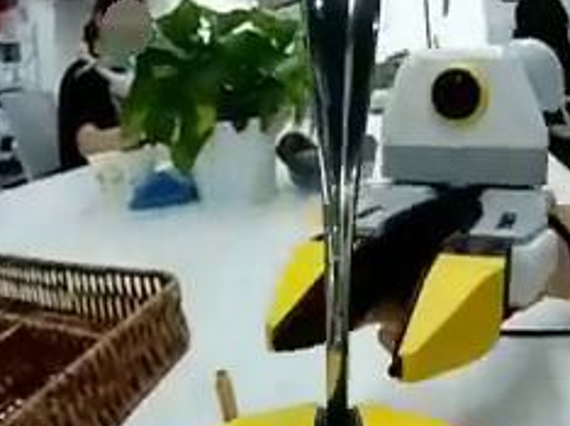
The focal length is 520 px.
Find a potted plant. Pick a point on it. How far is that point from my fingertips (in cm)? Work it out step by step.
Where the fingertips would meet: at (333, 352), depth ≈ 12.4 cm
Potted plant: at (225, 76), depth ≈ 69.1 cm
Ahead = object depth - fingertip depth = 69.1 - 12.4 = 56.7 cm
Right of the fingertips ≈ -16.0 cm
Down from the fingertips ≈ -15.8 cm
Total distance = √(ahead² + right² + down²) = √(56.7² + (-16.0)² + (-15.8)²) = 61.0 cm
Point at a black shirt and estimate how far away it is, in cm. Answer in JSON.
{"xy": [84, 88], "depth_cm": 144.7}
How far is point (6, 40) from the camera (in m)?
4.716
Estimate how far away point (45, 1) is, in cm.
528.0
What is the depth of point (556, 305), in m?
0.362
